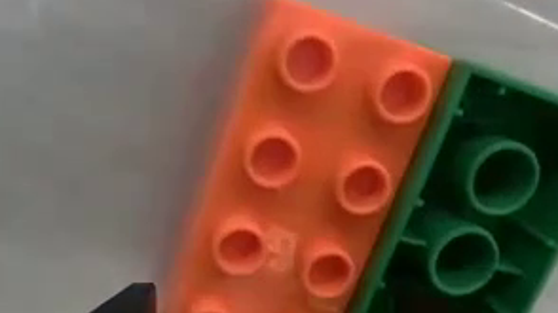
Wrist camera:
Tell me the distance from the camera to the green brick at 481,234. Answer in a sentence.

The camera is 9.7 cm from the green brick at 481,234.

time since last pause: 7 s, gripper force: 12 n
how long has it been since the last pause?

it's been 7 s since the last pause.

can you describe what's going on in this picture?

an orange toy brick and a green one sit side by side on a plain grey surface. the orange one shows its round hollow studs, while the green one shows its open side with round tubes inside. a bit of something black pokes in at the bottom edge.

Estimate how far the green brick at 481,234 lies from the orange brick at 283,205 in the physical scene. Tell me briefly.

Approximately 3.1 cm.

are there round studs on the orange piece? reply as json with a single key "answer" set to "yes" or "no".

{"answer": "yes"}

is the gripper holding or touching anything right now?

it's hard to tell, since only a bit of something black shows at the bottom edge, close to the orange brick.

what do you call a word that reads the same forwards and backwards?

a palindrome

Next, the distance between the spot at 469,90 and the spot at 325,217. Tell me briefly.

Roughly 3.0 cm.

